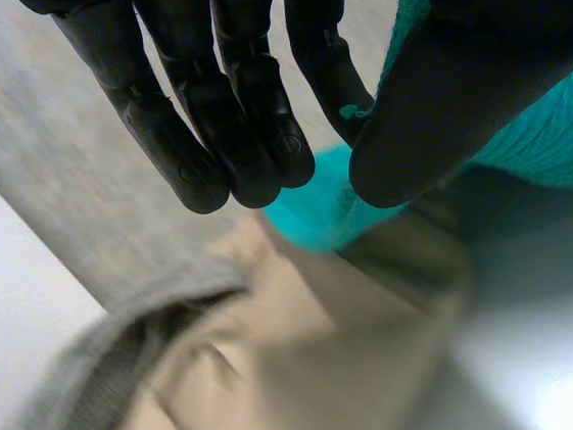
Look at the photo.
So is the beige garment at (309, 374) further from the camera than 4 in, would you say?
Yep.

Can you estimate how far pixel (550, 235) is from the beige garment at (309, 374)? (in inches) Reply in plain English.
The distance of the beige garment at (309, 374) from pixel (550, 235) is about 5.5 in.

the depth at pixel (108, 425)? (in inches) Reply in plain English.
Pixel (108, 425) lies at roughly 8.8 in from the camera.

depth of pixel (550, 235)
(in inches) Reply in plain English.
Pixel (550, 235) has a depth from the camera of 7.7 in.

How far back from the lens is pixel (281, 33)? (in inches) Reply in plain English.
From the viewpoint of this photo, pixel (281, 33) is 24.1 in away.

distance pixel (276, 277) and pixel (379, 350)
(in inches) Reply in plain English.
The distance separating pixel (276, 277) and pixel (379, 350) is roughly 4.2 in.

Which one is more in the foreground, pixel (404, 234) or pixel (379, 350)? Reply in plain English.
Of the two, pixel (404, 234) and pixel (379, 350), the one nearest the camera is pixel (379, 350).

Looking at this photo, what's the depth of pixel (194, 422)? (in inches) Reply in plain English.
Measured from the camera, pixel (194, 422) is 6.5 in away.

